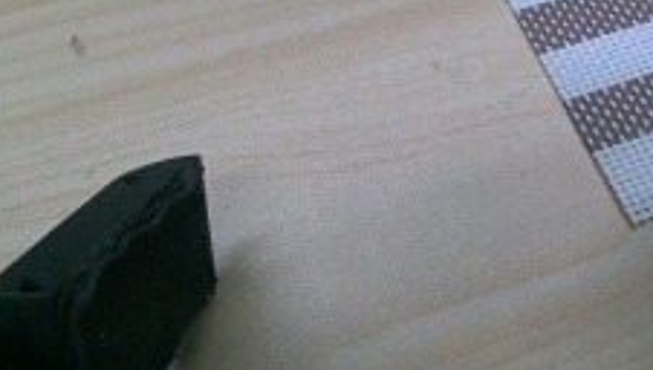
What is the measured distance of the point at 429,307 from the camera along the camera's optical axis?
3.87 inches

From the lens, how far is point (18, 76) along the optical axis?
0.423 ft

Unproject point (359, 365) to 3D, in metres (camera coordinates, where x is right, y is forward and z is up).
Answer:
(0.005, 0.096, -0.027)

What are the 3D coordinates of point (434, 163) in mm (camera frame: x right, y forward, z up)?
(19, 109, 4)

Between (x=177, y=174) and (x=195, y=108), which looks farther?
(x=195, y=108)

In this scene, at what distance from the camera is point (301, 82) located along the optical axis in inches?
4.73

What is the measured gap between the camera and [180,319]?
87mm

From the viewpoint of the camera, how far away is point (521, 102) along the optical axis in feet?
0.37

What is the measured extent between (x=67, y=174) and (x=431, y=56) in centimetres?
6.9

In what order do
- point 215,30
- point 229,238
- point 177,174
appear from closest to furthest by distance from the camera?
point 177,174 < point 229,238 < point 215,30

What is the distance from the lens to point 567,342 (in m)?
0.09

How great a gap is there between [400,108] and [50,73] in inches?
2.67

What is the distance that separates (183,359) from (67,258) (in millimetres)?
35

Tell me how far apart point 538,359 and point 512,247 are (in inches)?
0.72

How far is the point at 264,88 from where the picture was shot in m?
0.12

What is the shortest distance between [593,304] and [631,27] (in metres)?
0.06

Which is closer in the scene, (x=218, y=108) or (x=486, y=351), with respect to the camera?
(x=486, y=351)

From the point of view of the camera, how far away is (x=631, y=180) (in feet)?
0.34

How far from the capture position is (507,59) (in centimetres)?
11.7

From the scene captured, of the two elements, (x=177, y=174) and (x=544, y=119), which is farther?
(x=544, y=119)

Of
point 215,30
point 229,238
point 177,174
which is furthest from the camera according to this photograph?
point 215,30

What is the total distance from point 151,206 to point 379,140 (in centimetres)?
4.5

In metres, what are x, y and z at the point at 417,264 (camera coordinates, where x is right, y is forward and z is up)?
(0.015, 0.102, -0.013)
